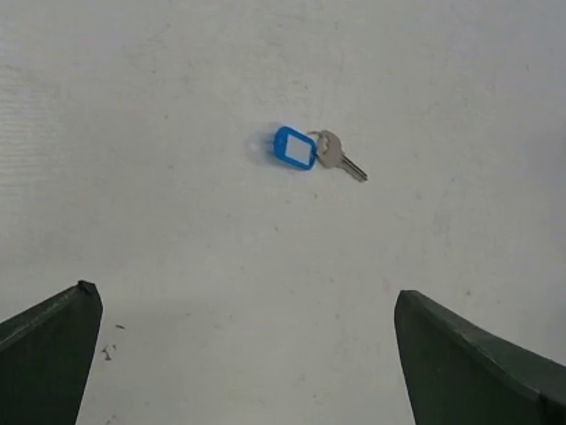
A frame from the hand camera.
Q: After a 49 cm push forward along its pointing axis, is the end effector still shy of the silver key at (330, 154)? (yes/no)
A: no
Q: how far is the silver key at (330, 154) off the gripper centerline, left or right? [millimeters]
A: 50 mm right
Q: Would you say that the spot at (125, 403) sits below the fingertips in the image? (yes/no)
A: yes
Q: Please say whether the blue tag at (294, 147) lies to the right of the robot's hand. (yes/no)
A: yes
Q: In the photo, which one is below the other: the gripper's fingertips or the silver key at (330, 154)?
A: the gripper's fingertips
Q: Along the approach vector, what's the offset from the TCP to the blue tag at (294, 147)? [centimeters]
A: 18.9 cm
